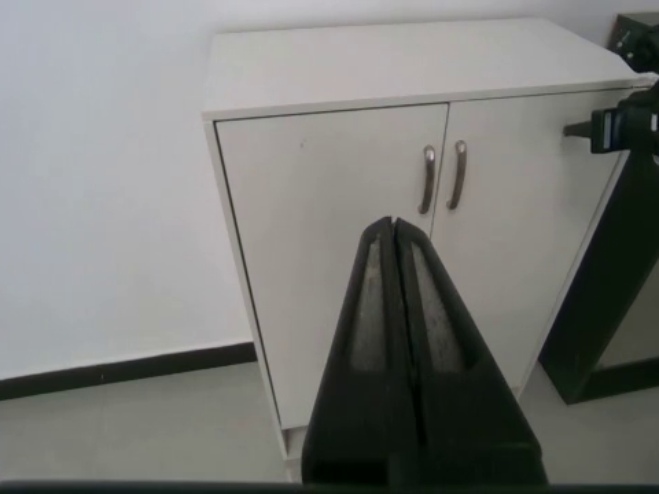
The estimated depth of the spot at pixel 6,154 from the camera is 797 millimetres.
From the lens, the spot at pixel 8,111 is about 752 millimetres away.
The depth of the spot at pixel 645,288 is 892 millimetres.
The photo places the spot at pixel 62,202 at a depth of 873 millimetres.
